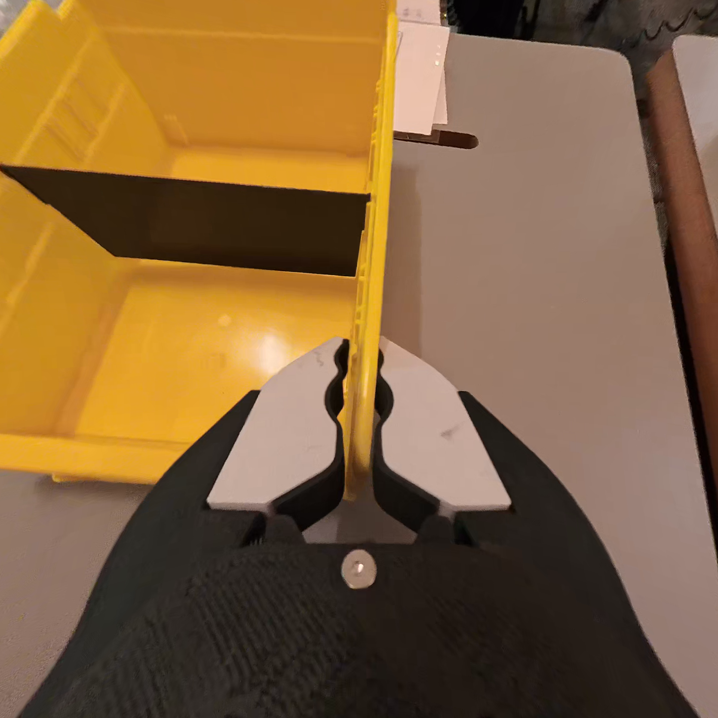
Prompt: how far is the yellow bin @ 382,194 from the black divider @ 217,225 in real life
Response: The distance is about 113 mm.

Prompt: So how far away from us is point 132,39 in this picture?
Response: Its depth is about 207 mm.

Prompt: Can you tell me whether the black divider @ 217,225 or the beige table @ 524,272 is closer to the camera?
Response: I'd say the black divider.

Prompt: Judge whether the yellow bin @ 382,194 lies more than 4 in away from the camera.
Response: yes

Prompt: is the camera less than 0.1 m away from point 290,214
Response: no

